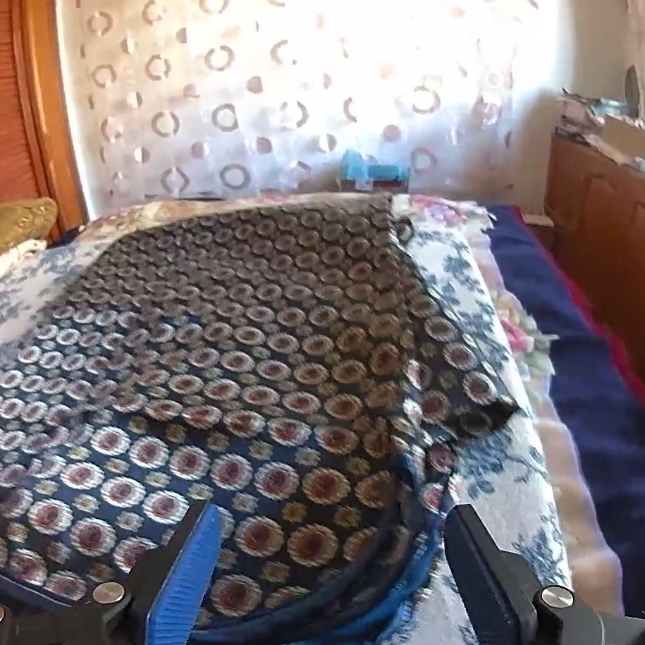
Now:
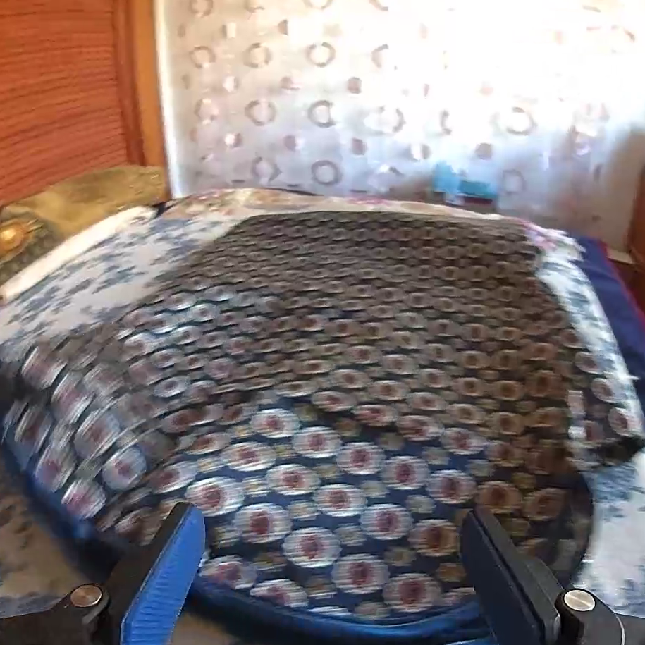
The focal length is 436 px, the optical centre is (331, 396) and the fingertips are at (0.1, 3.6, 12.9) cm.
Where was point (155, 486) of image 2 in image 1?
[5, 511]
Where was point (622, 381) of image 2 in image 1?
[499, 343]
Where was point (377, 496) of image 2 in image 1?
[203, 499]
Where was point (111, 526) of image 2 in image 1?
out of view
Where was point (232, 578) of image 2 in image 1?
[71, 591]
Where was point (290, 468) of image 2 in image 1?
[123, 480]
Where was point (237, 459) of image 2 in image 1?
[75, 478]
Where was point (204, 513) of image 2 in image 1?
[43, 532]
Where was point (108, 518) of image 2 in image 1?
out of view
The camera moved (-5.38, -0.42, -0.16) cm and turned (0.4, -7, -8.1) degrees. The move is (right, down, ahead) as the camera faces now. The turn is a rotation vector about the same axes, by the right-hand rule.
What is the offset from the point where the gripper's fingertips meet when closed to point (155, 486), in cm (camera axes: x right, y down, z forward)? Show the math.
In image 1: (5, 511)
Lens distortion: too large to triangulate
Depth ≈ 15.9 cm
Right of the camera ≈ -6.9 cm
Down from the camera ≈ 3.5 cm
From the fingertips = (right, down, depth) - fingertips = (-6.9, 3.5, 15.9) - (0.1, 3.6, 12.9) = (-7.0, -0.1, 3.0) cm
Between the fingers? no
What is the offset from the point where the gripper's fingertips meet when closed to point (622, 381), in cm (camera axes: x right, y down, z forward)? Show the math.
In image 1: (499, 343)
Lens distortion: too large to triangulate
Depth ≈ 23.6 cm
Right of the camera ≈ 18.8 cm
Down from the camera ≈ -1.0 cm
From the fingertips = (right, down, depth) - fingertips = (18.8, -1.0, 23.6) - (0.1, 3.6, 12.9) = (18.7, -4.6, 10.7) cm
Between the fingers? no
